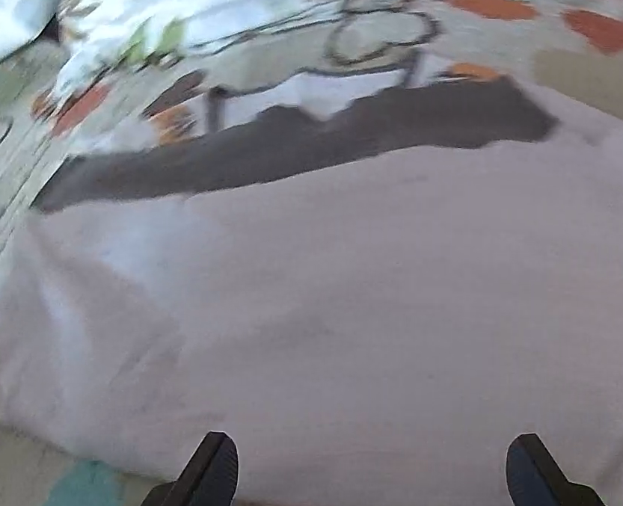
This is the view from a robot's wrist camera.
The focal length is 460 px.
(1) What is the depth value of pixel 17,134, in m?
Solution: 0.497 m
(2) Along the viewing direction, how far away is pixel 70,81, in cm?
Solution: 49.4 cm
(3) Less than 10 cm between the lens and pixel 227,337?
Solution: no
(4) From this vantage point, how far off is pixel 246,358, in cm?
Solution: 18.7 cm
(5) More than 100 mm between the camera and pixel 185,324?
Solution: yes
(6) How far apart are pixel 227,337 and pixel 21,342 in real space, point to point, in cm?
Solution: 14.6 cm
